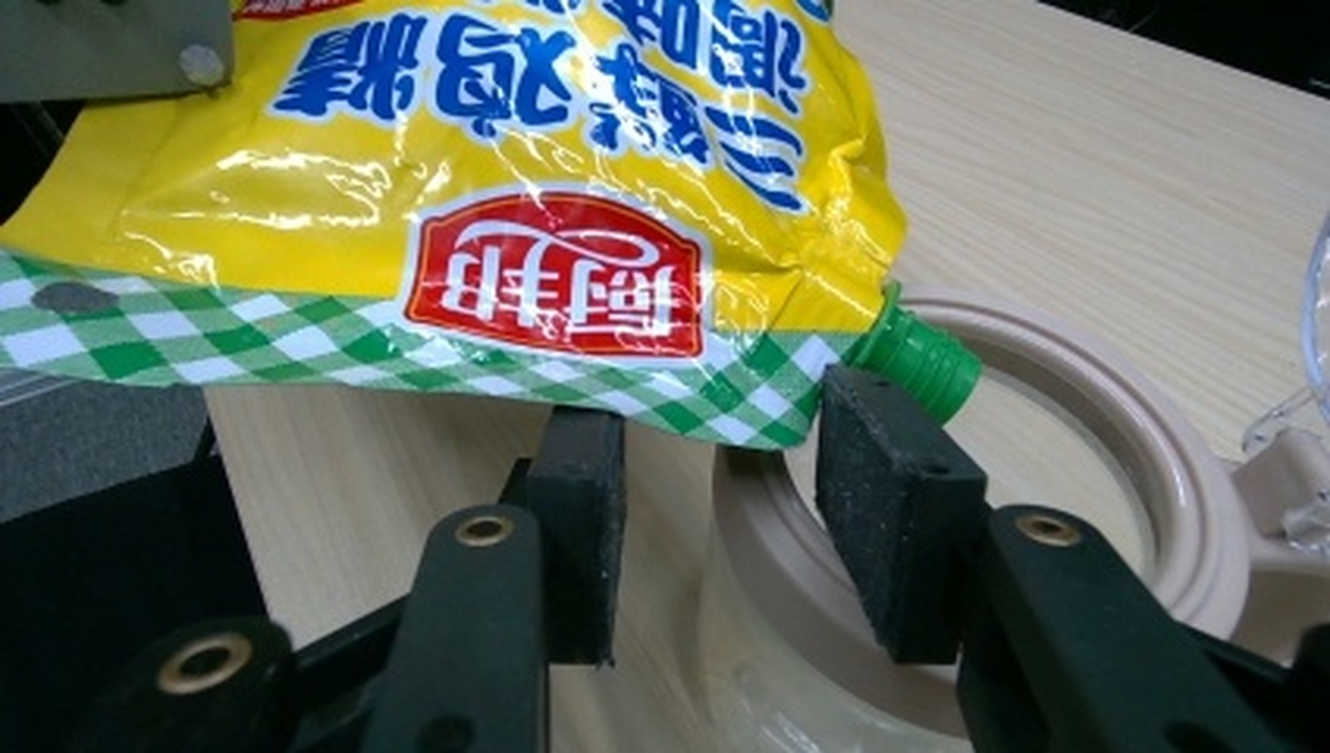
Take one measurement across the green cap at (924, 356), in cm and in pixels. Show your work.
Actual size ~ 1.8 cm
Endpoints: (873, 324), (974, 387)
Apparent size = sqrt((974 - 873)**2 + (387 - 324)**2) = 119 px
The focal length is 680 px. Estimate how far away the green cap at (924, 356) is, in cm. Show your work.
Distance from the camera = focal length * actual size / apparent size = 680 * 1.8 / 119 = 10.3 cm
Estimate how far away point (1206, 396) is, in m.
0.242
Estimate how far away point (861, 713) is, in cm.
10.1
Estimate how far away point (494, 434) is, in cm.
22.8
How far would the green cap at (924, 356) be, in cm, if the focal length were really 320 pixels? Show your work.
Distance from the camera = focal length * actual size / apparent size = 320 * 1.8 / 119 = 4.8 cm
